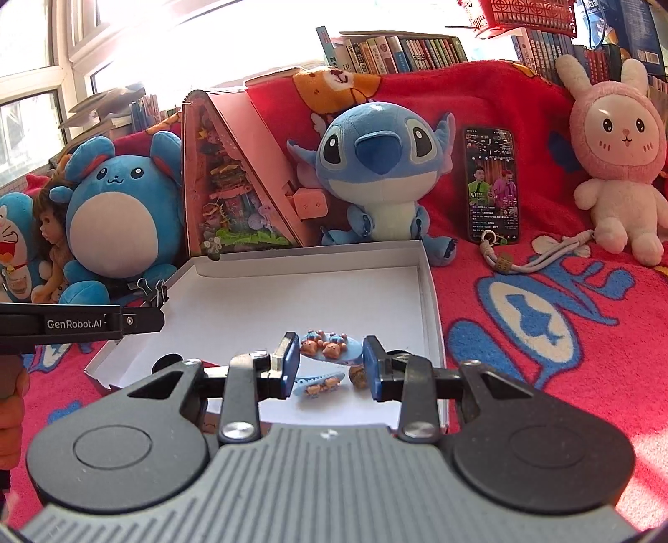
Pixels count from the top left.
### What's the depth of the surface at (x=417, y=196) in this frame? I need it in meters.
0.341 meters.

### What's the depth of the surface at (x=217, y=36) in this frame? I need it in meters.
0.527 meters.

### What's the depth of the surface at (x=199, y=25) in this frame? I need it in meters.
0.516 meters.

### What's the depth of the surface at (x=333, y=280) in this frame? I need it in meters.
0.350 meters.

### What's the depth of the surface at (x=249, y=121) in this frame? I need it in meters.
0.354 meters.

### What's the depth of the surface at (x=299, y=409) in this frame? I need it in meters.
0.207 meters.

